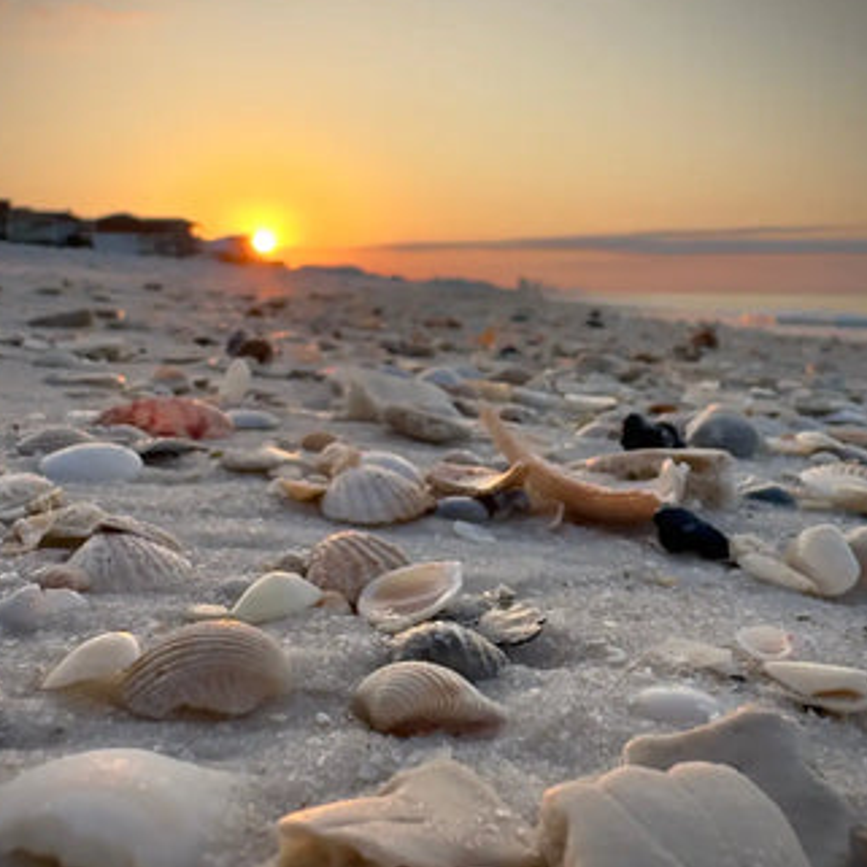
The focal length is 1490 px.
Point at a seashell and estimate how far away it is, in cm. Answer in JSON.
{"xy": [106, 814], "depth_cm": 18.2}
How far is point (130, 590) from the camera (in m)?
0.283
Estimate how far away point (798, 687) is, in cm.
24.2
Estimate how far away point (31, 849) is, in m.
0.180
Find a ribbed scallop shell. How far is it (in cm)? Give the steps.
Pixel: (206, 671)
Opposite edges: (120, 687), (284, 657)
Apparent size = √((284 - 120)² + (687 - 657)²) = 167 px
Real size ≈ 2.6 cm
Distance = focal length × real size / apparent size = 1490 × 2.6 / 167 = 23.2 cm
